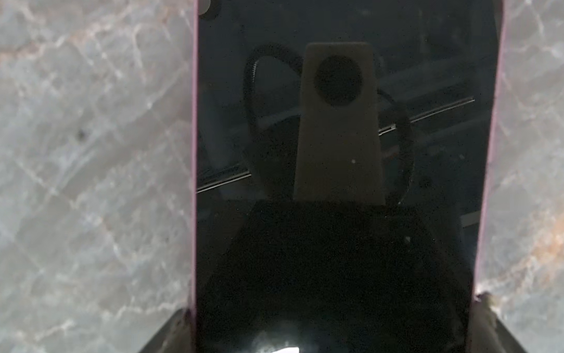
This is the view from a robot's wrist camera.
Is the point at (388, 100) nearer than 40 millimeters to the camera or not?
no

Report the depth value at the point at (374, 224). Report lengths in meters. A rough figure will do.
0.09 meters

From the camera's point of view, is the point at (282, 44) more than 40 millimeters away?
yes

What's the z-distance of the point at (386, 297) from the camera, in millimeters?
97 millimeters

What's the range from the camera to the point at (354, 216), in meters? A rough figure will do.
0.09 meters

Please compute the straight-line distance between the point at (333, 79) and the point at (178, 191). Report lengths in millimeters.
50 millimeters

